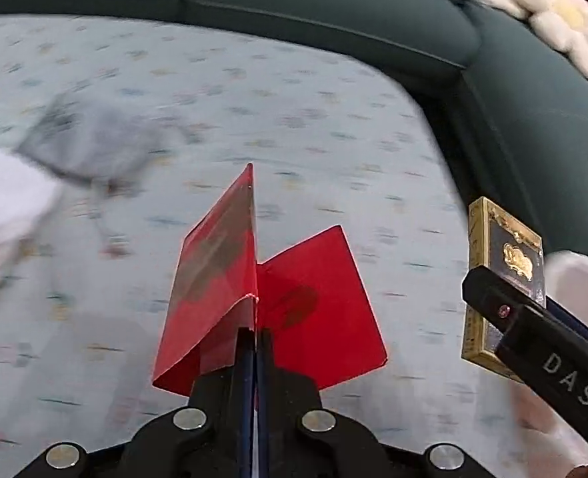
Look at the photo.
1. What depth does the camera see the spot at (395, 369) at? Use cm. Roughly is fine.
26 centimetres
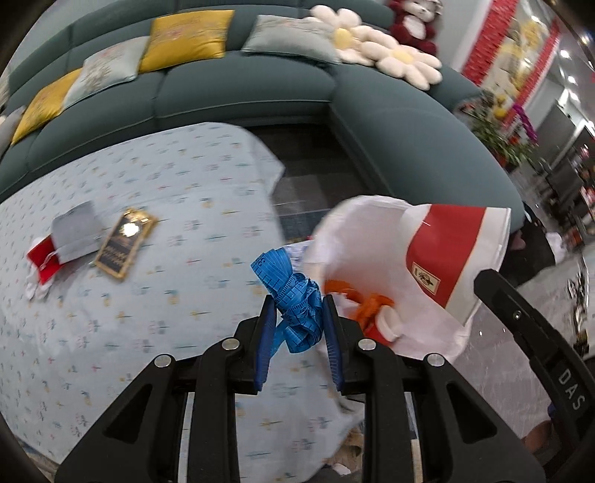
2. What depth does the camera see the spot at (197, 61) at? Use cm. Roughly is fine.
67 centimetres
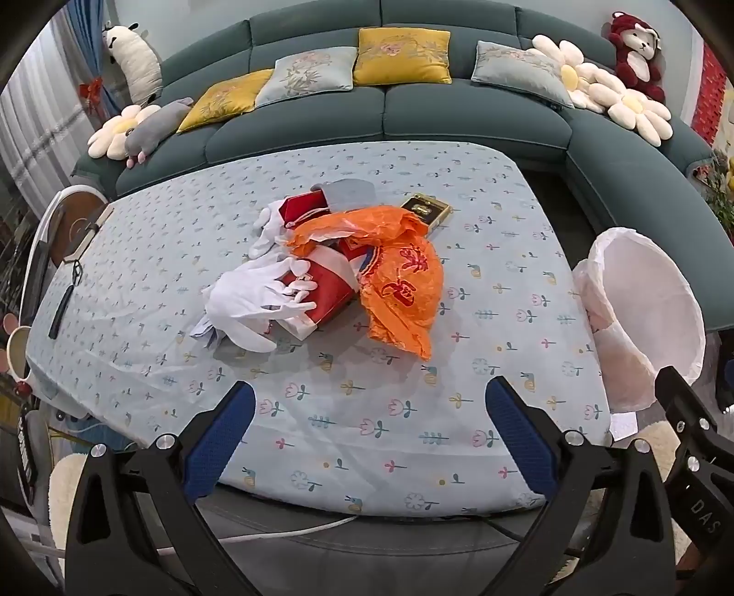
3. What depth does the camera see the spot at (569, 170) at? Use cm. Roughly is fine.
74 centimetres
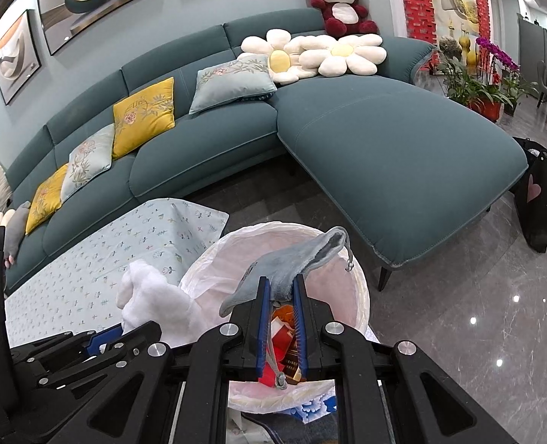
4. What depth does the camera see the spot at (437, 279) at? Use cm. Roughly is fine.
65 centimetres
